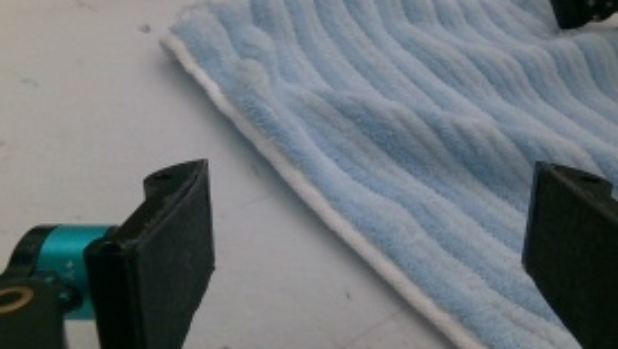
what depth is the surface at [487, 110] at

222 millimetres

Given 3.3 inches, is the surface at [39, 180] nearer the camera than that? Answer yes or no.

no

